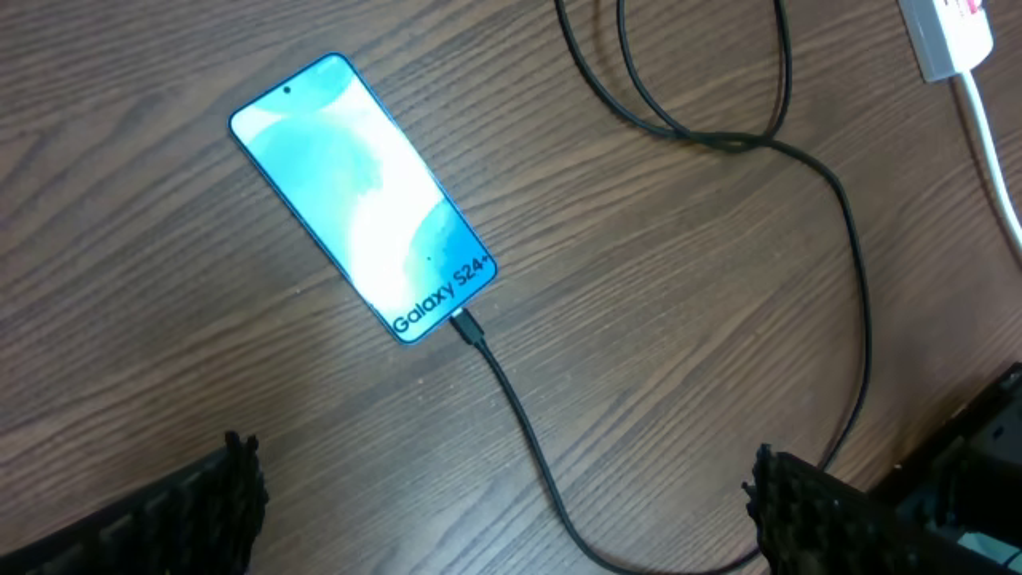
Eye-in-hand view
Operator: Would the small rectangular smartphone at pixel <316, 133> go between two walls 10 centimetres apart? Answer yes or no.
Robot: Yes
Operator: How much length does the small rectangular smartphone at pixel <316, 133> have, in cm? Reply in plain English.
Robot: Tip to tip, the small rectangular smartphone at pixel <316, 133> measures about 15.6 centimetres.
Operator: Which is further into the scene, the narrow white power strip at pixel <938, 39> or the small rectangular smartphone at pixel <316, 133>? Reply in plain English.
Robot: When the narrow white power strip at pixel <938, 39> and the small rectangular smartphone at pixel <316, 133> are compared by camera distance, the farther is the narrow white power strip.
